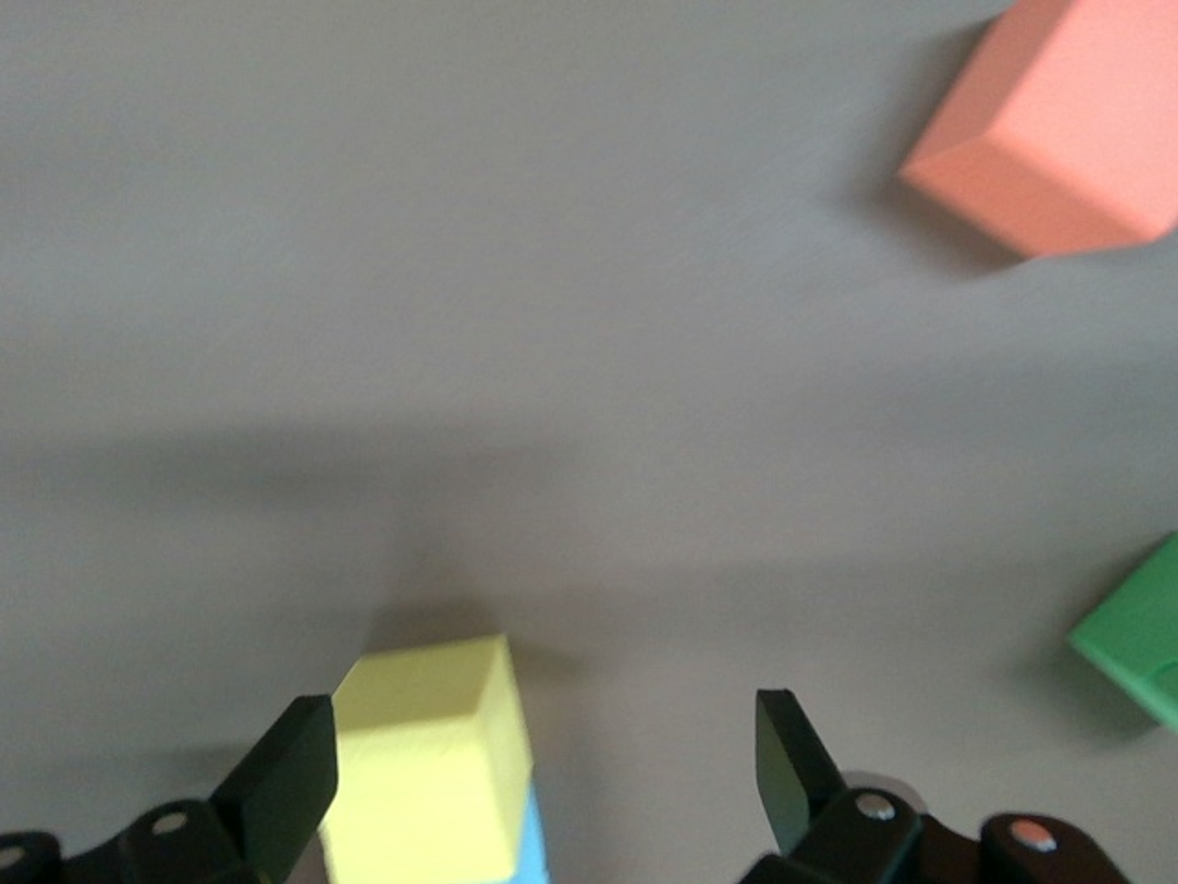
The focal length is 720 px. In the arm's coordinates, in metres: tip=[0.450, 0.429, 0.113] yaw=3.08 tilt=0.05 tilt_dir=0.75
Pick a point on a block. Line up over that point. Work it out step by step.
Block: pixel (1050, 146)
Where the gripper would land: (573, 551)
Error right in the image ≈ 0.139 m
Error up in the image ≈ 0.136 m
Image right, in the arm's axes = (cos(yaw), sin(yaw)) = (cos(3.08), sin(3.08)) = (-0.998, 0.062)
Image up, in the arm's axes = (-sin(yaw), cos(yaw)) = (-0.062, -0.998)
Move = error right × image right + error up × image up = 0.139 × (-0.998, 0.062) + 0.136 × (-0.062, -0.998) = (-0.147, -0.127) m
New position = tip + move = (0.450, 0.429) + (-0.147, -0.127) = (0.303, 0.302) m
Length of the move = √((-0.147)² + (-0.127)²) = 0.194 m
Already lined up (within 0.02 m)? 0.194 ≥ 0.02, so no
